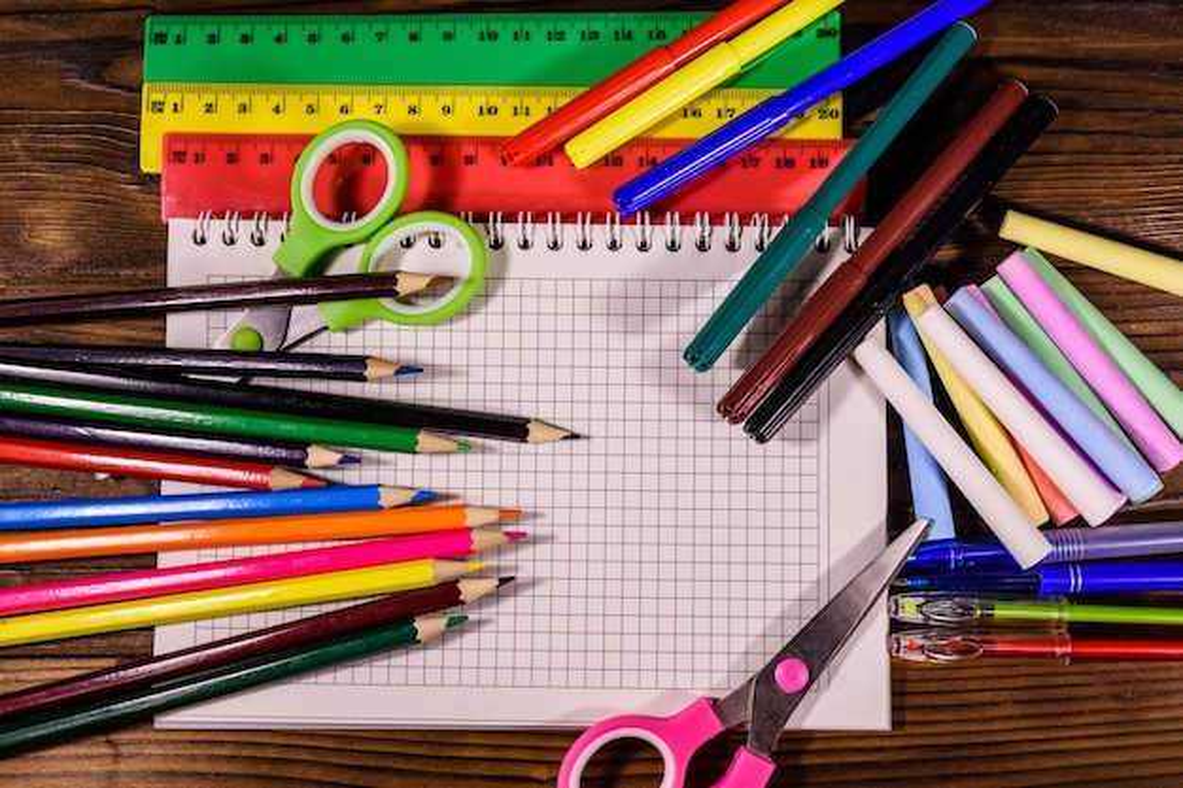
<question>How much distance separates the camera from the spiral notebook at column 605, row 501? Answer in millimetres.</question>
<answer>About 547 millimetres</answer>
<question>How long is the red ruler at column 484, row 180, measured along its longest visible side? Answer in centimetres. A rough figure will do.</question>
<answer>About 20 centimetres</answer>
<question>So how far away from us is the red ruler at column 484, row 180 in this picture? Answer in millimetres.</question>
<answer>About 556 millimetres</answer>
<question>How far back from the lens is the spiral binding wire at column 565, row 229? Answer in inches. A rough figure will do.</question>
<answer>About 22 inches</answer>
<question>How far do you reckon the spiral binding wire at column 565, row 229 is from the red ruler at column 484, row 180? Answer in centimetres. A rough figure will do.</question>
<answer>About 3 centimetres</answer>
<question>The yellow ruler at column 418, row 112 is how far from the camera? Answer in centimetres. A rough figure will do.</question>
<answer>About 56 centimetres</answer>
